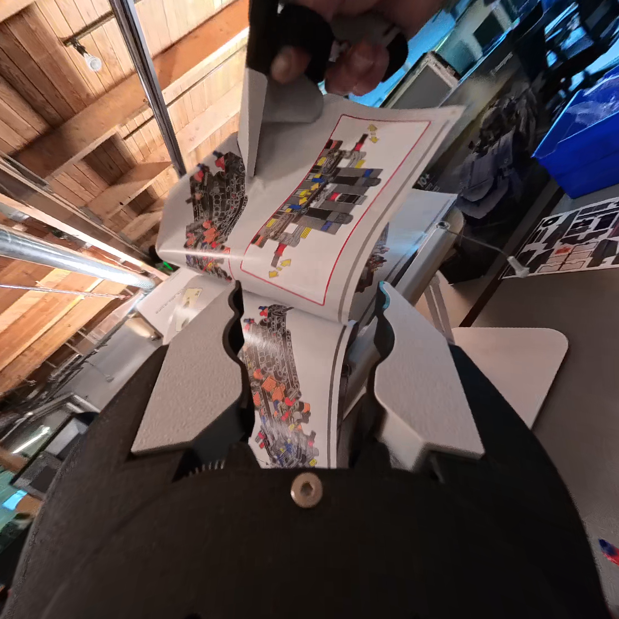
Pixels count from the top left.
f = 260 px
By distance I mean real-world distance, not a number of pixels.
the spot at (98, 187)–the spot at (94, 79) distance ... 149 cm
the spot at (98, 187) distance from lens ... 360 cm
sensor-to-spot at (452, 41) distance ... 490 cm
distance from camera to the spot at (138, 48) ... 214 cm
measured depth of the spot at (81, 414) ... 43 cm
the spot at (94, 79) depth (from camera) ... 251 cm
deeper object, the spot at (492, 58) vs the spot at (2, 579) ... The spot at (2, 579)
